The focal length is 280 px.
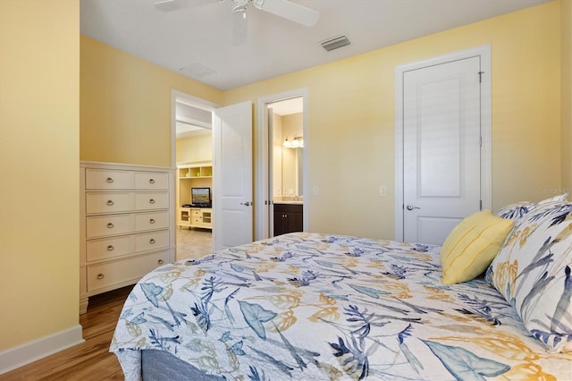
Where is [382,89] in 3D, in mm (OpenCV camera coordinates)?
(1073, -1113, 3082)

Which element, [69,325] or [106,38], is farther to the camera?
[106,38]

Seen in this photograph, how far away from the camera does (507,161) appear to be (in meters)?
2.49

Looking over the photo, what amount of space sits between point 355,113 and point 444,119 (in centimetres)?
93

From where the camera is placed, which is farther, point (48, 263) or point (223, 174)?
point (223, 174)

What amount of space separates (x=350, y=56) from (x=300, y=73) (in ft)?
2.24

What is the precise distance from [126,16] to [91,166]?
1.39 meters

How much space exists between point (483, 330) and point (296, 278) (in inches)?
26.6

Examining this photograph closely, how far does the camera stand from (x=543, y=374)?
60cm

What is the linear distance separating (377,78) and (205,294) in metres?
2.95

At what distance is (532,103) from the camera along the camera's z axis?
2.40 meters

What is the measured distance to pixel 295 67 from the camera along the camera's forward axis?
355cm

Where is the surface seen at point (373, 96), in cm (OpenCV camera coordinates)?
(98, -106, 314)

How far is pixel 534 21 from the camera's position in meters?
2.39

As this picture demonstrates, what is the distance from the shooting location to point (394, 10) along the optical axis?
2428mm

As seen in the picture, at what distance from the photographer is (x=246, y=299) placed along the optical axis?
1.00m

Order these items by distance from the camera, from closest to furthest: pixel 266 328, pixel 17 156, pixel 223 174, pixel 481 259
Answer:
pixel 266 328, pixel 481 259, pixel 17 156, pixel 223 174

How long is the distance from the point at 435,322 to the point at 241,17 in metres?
2.20

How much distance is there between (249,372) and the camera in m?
0.93

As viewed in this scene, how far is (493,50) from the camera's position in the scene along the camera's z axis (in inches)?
100

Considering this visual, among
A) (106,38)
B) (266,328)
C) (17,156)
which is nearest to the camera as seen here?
(266,328)

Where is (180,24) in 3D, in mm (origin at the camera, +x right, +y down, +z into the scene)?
(-998, -1562, 2623)

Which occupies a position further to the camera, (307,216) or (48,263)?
(307,216)
